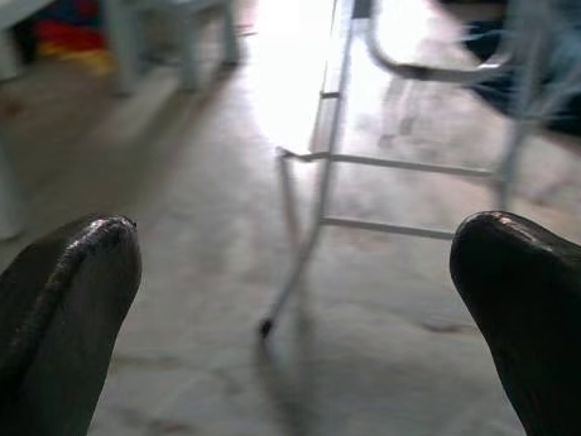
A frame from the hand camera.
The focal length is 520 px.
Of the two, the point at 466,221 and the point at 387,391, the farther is the point at 387,391.
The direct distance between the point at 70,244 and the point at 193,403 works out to 86.5 centimeters.
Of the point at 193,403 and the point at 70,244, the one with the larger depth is the point at 193,403.
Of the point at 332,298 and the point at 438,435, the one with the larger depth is the point at 332,298.
